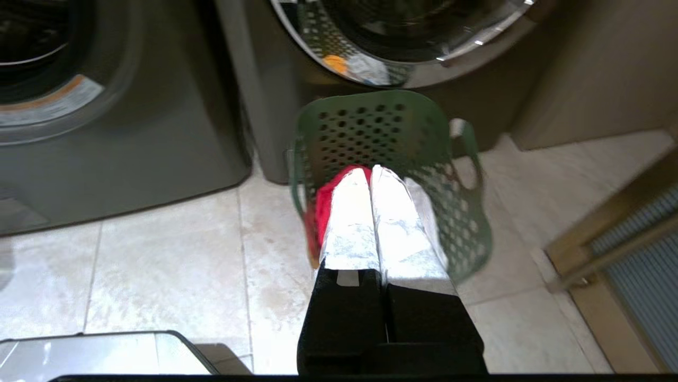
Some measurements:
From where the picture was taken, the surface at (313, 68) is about 23.9 in away.
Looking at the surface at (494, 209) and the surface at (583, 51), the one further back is the surface at (494, 209).
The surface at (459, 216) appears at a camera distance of 22.7 in.
